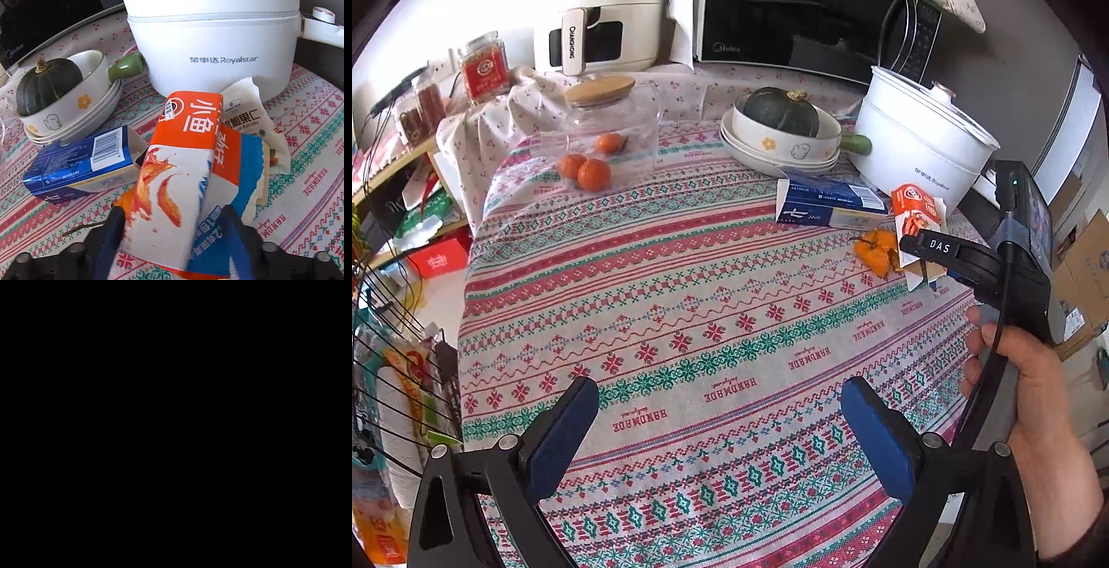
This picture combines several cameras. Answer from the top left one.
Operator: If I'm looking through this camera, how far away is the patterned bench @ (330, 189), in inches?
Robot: 4.9 in.
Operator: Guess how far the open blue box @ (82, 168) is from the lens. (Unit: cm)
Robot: 14.3 cm.
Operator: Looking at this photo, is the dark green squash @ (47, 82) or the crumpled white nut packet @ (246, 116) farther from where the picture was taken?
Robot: The dark green squash.
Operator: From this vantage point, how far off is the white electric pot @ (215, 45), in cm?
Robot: 15.2 cm.
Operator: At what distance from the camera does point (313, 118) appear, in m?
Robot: 0.183 m.
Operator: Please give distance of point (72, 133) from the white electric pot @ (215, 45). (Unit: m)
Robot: 0.188 m.
